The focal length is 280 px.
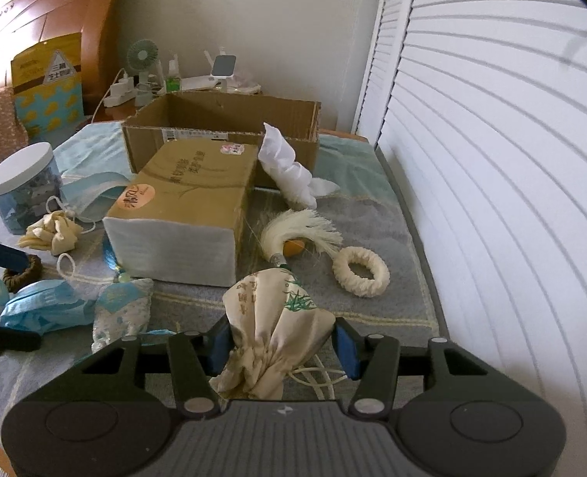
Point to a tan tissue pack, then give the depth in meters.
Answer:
(183, 206), 0.179 meters

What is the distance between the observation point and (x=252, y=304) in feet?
0.414

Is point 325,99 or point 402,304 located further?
point 325,99

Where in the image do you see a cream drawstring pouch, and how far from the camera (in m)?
(276, 323), 0.121 m

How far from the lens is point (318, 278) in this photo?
0.729 ft

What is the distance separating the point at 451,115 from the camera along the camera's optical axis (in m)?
0.245

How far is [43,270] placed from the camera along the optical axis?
19.0 cm

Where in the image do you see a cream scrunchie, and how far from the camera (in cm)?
(361,272), 22.7 cm

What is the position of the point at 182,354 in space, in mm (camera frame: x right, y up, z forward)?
(-34, -35, 78)

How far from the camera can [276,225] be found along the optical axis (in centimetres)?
22.6

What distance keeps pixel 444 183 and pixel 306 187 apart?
139 millimetres

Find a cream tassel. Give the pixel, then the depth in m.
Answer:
(299,230), 0.225 m

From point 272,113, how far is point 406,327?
0.322 metres

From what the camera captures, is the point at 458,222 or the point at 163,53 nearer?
the point at 458,222

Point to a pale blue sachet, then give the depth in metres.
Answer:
(121, 311), 0.153 metres

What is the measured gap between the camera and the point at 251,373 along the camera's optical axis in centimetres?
11.1

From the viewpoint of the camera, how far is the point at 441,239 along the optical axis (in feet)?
0.827

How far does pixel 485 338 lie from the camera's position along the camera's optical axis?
16.1cm

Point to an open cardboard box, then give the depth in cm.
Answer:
(221,117), 38.6 cm

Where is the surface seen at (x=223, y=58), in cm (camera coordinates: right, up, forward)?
(-19.1, 50.5, 67.6)

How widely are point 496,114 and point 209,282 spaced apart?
26.1cm

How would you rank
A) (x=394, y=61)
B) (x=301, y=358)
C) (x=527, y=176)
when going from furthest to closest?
(x=394, y=61)
(x=527, y=176)
(x=301, y=358)
